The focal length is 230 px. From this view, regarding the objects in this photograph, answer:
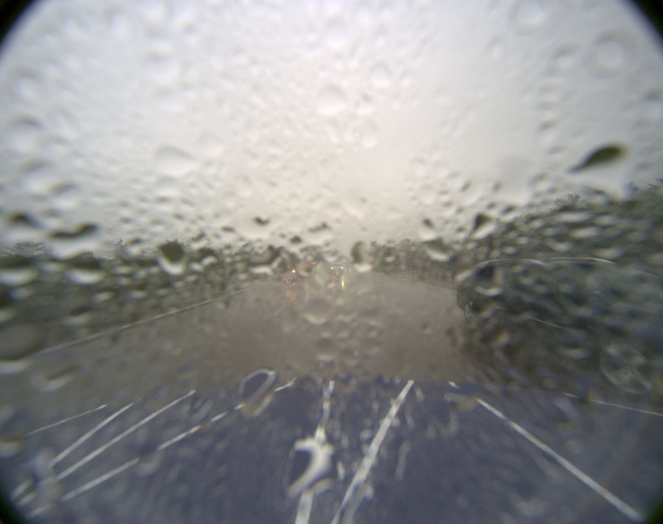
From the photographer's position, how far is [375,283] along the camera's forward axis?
1657 cm

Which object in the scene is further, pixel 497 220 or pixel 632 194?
pixel 497 220

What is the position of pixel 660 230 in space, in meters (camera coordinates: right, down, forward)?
(28.01, -2.94, 19.88)

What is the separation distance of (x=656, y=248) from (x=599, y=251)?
4394mm

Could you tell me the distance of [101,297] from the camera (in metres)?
9.62

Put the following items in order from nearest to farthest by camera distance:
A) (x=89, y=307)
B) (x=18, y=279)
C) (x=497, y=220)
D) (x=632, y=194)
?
(x=89, y=307)
(x=18, y=279)
(x=632, y=194)
(x=497, y=220)

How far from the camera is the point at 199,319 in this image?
24.1 feet

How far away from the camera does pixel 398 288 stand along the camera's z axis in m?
12.4

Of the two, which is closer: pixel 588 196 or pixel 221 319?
pixel 221 319

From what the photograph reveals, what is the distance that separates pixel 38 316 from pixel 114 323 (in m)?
2.45

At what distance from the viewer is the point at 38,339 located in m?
6.06

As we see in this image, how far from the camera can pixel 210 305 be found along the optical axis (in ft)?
32.1

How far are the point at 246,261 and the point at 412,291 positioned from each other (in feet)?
101

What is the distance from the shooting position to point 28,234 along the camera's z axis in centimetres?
3023

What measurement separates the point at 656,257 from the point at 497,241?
19.6 meters

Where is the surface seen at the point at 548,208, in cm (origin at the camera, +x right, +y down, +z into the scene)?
(2906, -751, 3137)

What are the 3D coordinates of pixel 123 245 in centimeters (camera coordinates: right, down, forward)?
(-6536, -596, 7263)

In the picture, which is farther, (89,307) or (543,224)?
(543,224)

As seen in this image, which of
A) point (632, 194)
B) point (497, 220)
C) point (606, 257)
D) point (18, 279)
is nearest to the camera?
point (18, 279)

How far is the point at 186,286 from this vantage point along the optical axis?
49.0 feet

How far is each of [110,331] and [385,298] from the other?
364 inches

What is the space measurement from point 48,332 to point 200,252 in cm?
2290

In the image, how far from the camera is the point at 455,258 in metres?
53.6
